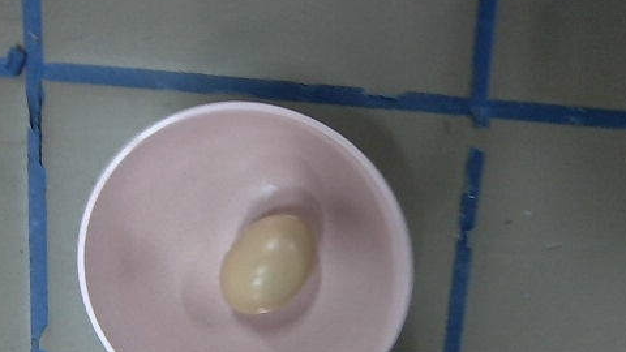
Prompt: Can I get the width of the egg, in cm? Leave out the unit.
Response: 5.7

